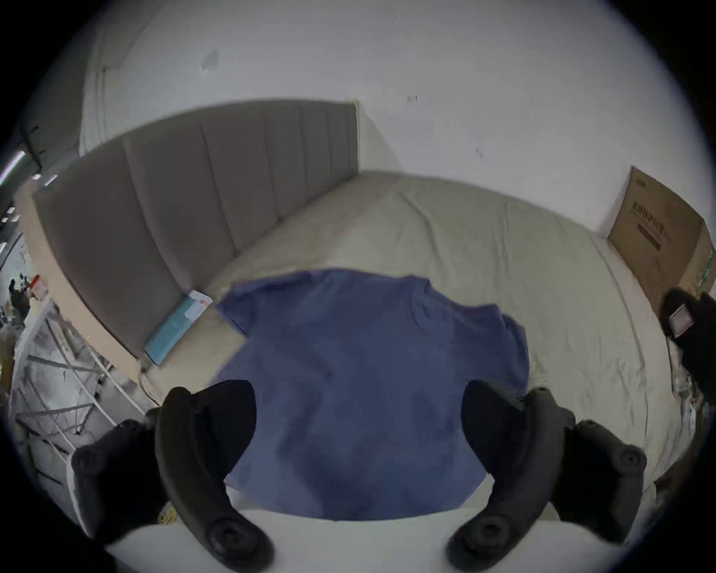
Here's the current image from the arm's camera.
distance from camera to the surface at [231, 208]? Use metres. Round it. It's roughly 0.37 metres from the lens.
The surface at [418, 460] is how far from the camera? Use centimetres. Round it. 15 centimetres.
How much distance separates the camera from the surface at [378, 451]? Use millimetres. About 165 millimetres from the camera.
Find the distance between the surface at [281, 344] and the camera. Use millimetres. About 252 millimetres.
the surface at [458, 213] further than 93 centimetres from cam nope
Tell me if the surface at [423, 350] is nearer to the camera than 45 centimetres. yep
